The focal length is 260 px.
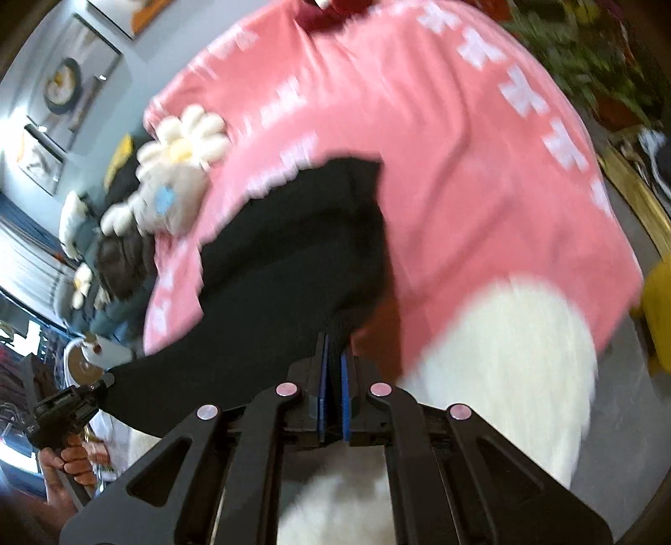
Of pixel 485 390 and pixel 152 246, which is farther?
pixel 152 246

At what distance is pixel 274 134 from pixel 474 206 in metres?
0.682

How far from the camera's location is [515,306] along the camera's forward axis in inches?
9.70

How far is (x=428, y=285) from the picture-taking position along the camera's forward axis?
11.78 inches

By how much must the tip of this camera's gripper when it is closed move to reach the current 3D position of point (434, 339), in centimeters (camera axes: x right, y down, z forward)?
(10.9, 4.1, 14.6)

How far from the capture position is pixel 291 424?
65mm

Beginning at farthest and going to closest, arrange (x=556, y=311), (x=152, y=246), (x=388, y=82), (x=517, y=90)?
1. (x=152, y=246)
2. (x=388, y=82)
3. (x=517, y=90)
4. (x=556, y=311)

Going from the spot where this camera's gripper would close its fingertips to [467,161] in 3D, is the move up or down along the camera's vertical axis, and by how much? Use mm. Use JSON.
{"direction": "up", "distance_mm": 231}

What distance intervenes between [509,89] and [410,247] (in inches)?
18.01

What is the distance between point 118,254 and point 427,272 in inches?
52.59

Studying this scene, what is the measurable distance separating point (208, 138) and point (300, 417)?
129.9 cm

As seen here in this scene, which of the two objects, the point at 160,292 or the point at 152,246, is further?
the point at 152,246

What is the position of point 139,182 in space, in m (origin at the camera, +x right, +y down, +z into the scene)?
(-0.956, -0.435, 0.927)

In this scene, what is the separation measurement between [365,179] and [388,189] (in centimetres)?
4.2

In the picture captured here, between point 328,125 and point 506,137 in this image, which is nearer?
point 506,137

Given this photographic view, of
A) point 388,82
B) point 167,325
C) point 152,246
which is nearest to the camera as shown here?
point 388,82

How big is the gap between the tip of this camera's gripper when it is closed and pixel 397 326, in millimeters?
190

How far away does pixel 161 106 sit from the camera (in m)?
0.953

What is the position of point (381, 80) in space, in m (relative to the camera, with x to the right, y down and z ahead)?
(0.121, -0.534, 0.570)

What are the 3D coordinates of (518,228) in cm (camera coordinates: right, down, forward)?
(25.8, -6.2, 29.9)

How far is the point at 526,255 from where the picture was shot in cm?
27.5

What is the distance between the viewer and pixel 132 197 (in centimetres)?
93.4

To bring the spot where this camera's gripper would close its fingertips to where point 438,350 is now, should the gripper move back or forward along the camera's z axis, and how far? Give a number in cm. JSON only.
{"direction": "forward", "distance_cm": 13.8}

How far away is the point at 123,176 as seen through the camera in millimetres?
942

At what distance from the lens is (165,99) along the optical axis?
93.5cm

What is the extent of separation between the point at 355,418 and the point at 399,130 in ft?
1.770

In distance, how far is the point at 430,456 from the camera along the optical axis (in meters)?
0.047
